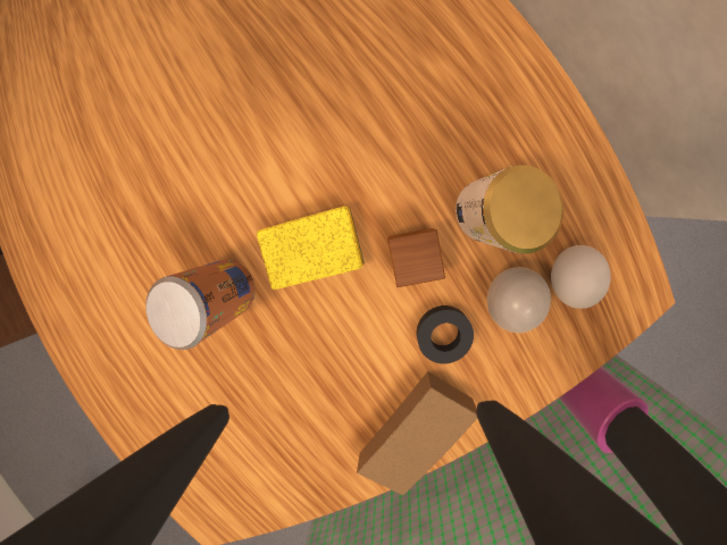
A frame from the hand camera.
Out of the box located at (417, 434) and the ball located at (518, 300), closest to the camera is the ball.
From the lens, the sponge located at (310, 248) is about 35 cm away.
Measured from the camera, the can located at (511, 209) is 24 cm away.
